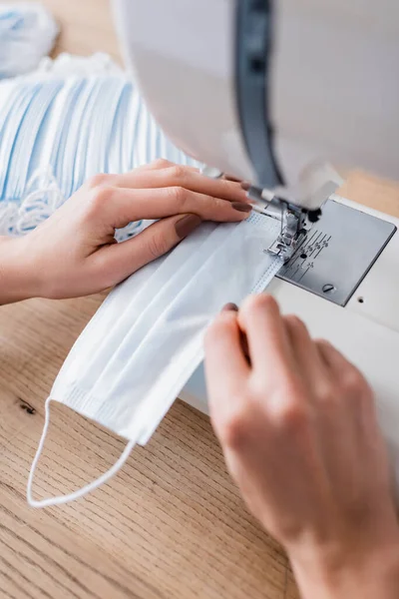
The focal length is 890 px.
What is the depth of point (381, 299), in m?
0.479
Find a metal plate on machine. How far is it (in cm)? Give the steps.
Pixel: (338, 253)
Endpoints: (300, 287), (375, 217)
Size in pixels = √((375 - 300)² + (287 - 217)²) = 103 px
True size ≈ 5.7 cm
Distance from the camera = focal length × true size / size in pixels = 890 × 5.7 / 103 = 49.3 cm
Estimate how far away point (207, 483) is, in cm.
46.6
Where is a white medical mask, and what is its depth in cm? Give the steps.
Pixel: (158, 333)
Endpoints: (28, 499), (257, 216)
Size in pixels = √((257 - 28)² + (499 - 216)²) = 364 px
True size ≈ 19.1 cm
Distance from the camera = focal length × true size / size in pixels = 890 × 19.1 / 364 = 46.7 cm
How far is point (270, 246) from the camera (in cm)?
49.1
